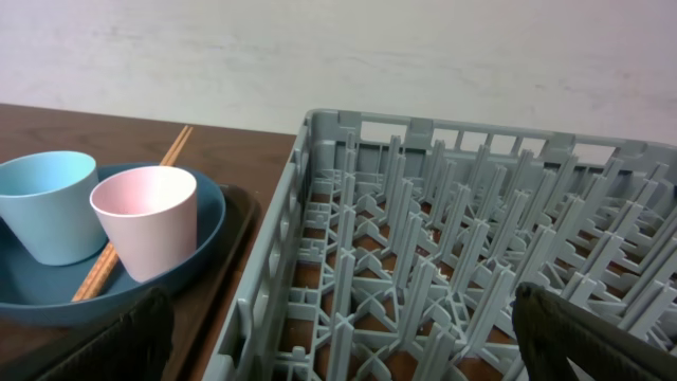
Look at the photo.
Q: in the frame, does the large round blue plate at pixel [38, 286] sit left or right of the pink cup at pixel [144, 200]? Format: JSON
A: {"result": "left"}
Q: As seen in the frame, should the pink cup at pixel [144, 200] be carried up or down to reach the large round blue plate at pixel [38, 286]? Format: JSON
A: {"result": "down"}
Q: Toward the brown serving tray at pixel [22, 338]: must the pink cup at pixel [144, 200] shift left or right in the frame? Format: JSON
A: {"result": "left"}
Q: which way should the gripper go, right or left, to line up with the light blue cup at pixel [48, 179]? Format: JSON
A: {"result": "left"}
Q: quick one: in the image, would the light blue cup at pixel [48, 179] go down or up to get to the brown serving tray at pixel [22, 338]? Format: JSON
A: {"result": "down"}
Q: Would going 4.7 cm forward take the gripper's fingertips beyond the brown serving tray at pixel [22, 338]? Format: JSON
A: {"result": false}
